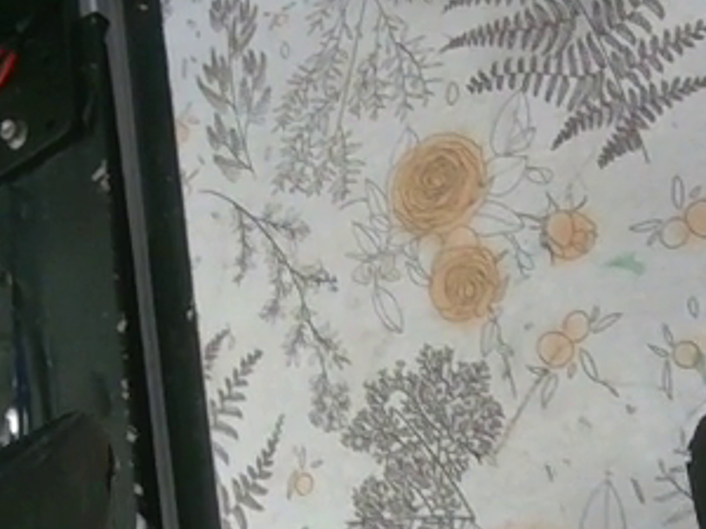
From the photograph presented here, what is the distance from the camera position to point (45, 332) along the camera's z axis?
1.499 feet

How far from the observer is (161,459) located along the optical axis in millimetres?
399

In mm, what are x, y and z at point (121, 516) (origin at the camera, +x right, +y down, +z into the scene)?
(-90, 98, 398)

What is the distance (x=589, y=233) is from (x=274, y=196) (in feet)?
0.448

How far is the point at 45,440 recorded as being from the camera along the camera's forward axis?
0.127 m

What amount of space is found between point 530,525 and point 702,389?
66 millimetres

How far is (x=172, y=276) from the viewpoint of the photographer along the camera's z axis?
43.0 centimetres

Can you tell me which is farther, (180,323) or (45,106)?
(45,106)

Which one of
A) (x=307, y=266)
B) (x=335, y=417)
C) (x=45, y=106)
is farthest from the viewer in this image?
(x=45, y=106)

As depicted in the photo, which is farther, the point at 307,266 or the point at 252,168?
the point at 252,168

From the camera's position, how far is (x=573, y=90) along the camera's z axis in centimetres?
34.9

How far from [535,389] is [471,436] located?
0.026 m

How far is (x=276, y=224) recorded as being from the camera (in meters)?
0.405

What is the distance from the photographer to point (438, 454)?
0.332 m

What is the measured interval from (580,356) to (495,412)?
0.033 meters

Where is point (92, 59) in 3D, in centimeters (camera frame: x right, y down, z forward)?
(-12.4, -9.8, 49.9)

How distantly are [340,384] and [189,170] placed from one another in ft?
0.435

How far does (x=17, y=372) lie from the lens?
456 millimetres

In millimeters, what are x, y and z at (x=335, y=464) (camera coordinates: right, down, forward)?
(-6, 70, 353)

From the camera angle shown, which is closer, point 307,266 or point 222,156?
point 307,266

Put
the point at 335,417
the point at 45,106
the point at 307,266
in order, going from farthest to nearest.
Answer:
the point at 45,106 → the point at 307,266 → the point at 335,417

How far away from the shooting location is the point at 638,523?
11.37 inches

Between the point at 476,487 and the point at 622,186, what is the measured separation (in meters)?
0.108
